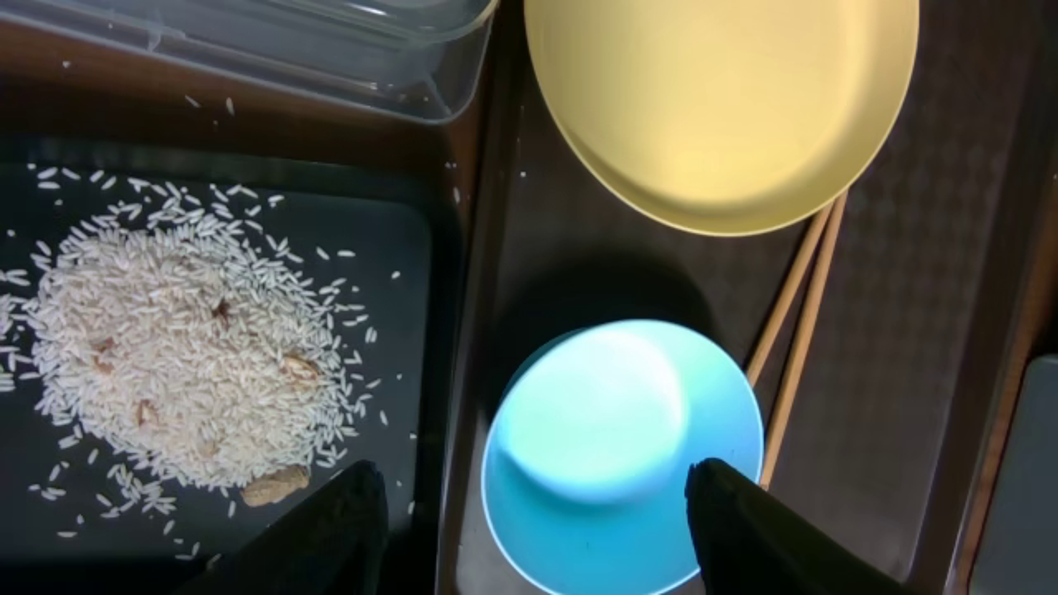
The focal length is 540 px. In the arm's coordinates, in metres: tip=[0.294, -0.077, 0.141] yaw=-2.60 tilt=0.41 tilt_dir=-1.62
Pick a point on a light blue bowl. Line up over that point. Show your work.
Light blue bowl: at (630, 404)
Going straight down, the gripper lands at: (451, 337)
Offset right in the image ≈ 0.085 m
Offset up in the image ≈ -0.036 m
Image right, in the arm's axes = (cos(yaw), sin(yaw)) = (cos(-2.60), sin(-2.60)) = (-0.857, -0.516)
Image up, in the arm's axes = (-sin(yaw), cos(yaw)) = (0.516, -0.857)
Move = offset right · image right + offset up · image up = 0.085 · (-0.857, -0.516) + (-0.036) · (0.516, -0.857) = (-0.091, -0.013) m
New position = tip + move = (0.294, -0.077) + (-0.091, -0.013) = (0.203, -0.090) m
Length of the move = √((-0.091)² + (-0.013)²) = 0.092 m
Already lined up (within 0.02 m)? 0.092 ≥ 0.02, so no
